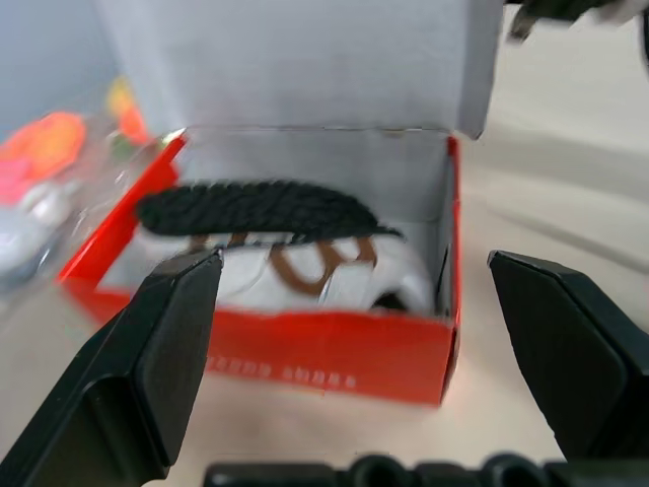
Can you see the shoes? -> Yes.
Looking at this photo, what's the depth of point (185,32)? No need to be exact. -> Around 0.24 meters.
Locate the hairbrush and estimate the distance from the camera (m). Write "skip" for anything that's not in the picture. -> skip
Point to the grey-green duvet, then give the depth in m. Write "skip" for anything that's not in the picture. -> skip
